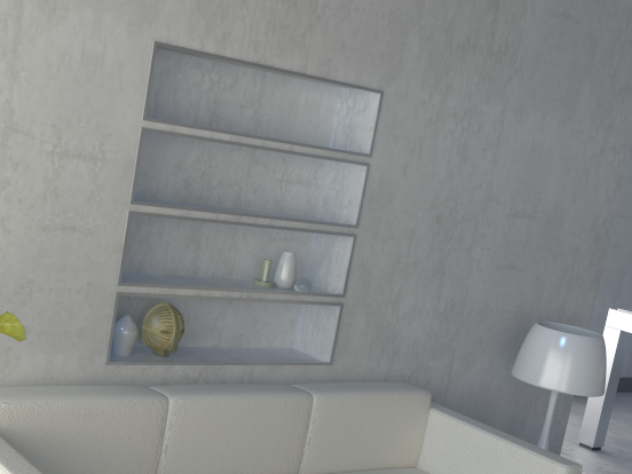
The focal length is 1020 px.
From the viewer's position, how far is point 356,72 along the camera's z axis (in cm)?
350

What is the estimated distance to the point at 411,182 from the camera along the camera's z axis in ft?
12.4

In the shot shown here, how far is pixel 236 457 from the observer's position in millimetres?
3159

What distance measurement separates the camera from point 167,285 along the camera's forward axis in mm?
3161

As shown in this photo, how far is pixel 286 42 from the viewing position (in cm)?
329

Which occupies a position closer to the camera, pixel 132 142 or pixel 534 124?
pixel 132 142

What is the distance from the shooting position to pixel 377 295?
376 centimetres

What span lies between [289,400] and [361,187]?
32.5 inches

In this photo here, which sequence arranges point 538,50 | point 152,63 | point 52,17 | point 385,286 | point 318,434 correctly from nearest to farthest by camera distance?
1. point 52,17
2. point 152,63
3. point 318,434
4. point 385,286
5. point 538,50

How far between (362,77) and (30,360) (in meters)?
1.47

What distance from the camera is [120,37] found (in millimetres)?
2913

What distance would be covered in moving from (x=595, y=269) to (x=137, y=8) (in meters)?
2.52

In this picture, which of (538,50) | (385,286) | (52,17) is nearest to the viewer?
(52,17)

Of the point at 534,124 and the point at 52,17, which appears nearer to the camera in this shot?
the point at 52,17

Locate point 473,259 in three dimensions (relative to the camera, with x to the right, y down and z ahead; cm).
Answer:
(61, 9, 406)

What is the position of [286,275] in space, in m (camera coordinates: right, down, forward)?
(-0.10, 0.14, 3.57)

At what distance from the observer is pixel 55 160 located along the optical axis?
9.35 feet

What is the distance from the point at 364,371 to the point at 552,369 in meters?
0.69

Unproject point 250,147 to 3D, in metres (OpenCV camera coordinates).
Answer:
(-0.21, -0.29, 3.27)

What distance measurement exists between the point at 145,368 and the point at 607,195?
232cm

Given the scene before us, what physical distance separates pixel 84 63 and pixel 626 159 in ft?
8.63

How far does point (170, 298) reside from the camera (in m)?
3.44

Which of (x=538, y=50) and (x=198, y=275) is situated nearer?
(x=198, y=275)
